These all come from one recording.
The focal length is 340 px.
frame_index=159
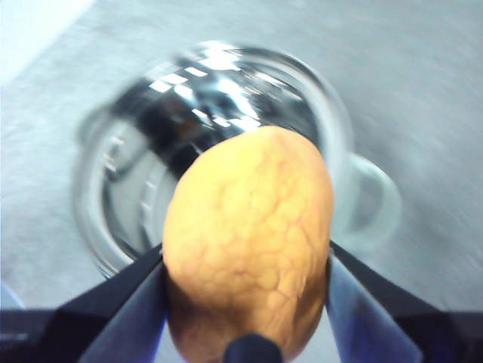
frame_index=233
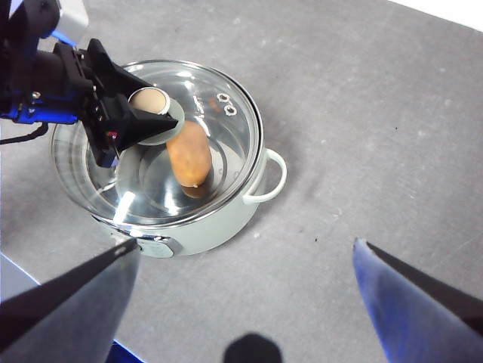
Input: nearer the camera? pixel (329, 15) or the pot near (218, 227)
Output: The pot near (218, 227)
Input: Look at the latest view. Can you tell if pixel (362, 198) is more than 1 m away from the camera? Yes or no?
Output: No
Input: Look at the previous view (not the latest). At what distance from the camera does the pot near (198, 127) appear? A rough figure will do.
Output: Approximately 0.36 m
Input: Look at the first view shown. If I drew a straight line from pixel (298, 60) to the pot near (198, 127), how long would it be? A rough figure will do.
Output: Approximately 0.12 m
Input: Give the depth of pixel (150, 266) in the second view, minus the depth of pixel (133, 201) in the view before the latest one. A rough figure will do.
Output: 0.14 m
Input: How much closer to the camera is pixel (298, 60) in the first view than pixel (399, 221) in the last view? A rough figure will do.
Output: 0.21 m
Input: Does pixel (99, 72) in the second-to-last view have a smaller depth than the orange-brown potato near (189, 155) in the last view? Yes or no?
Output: No
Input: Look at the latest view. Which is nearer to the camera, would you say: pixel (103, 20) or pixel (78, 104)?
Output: Pixel (78, 104)
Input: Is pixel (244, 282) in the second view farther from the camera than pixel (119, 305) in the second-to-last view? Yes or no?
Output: Yes
